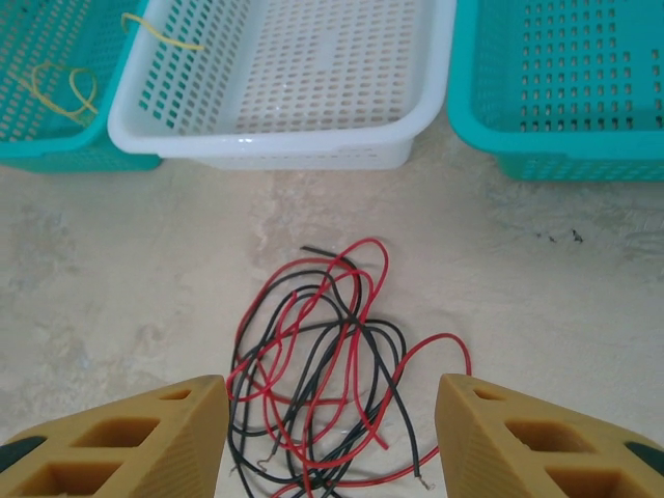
For the jaws to reach the white basket at (298,83), they need to travel 3.7 cm to the left, 3.4 cm up and 37.2 cm forward.
Judging by the wrist camera, the tool tip reaches alignment with the teal basket at (556,80) by moving up.
